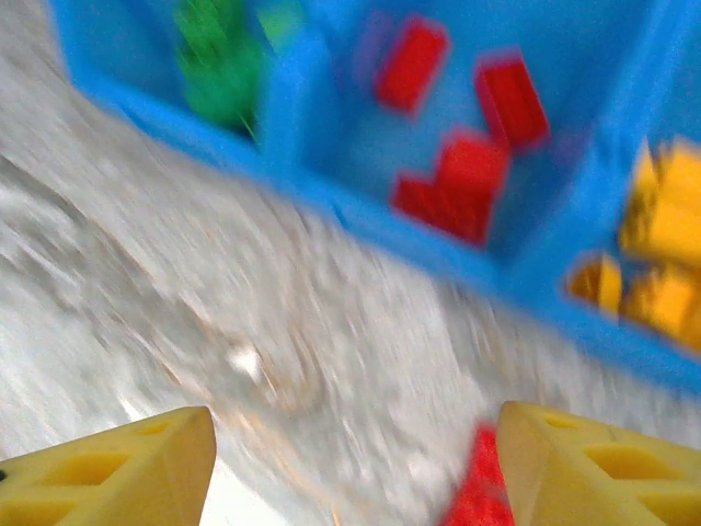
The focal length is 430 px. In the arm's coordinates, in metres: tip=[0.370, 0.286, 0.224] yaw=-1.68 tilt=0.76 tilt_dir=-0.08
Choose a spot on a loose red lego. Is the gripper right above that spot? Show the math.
Loose red lego: at (477, 489)
Spot straight below the gripper: (364, 411)
Offset right in the picture: about 0.067 m
Offset up in the picture: about -0.046 m
Picture right, in the arm's axes = (cos(yaw), sin(yaw)) = (cos(-1.68), sin(-1.68)) = (-0.109, -0.994)
Picture up, in the arm's axes = (-sin(yaw), cos(yaw)) = (0.994, -0.109)
Move = offset right * picture right + offset up * picture up = 0.067 * (-0.109, -0.994) + (-0.046) * (0.994, -0.109) = (-0.053, -0.062) m
Goal = tip + move = (0.370, 0.286) + (-0.053, -0.062) = (0.317, 0.224) m
Distance to move = sqrt((-0.053)^2 + (-0.062)^2) = 0.082 m
Lined up (within 0.02 m)? 0.082 >= 0.02, so no
